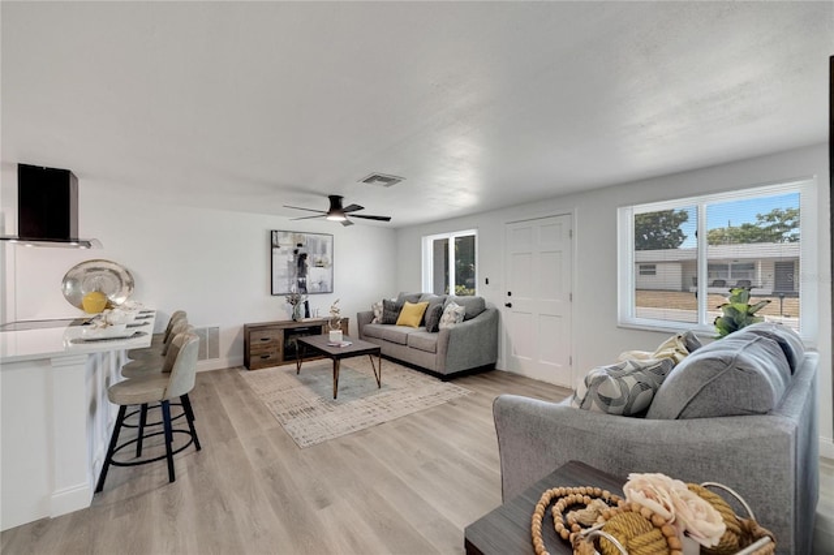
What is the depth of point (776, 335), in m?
1.776
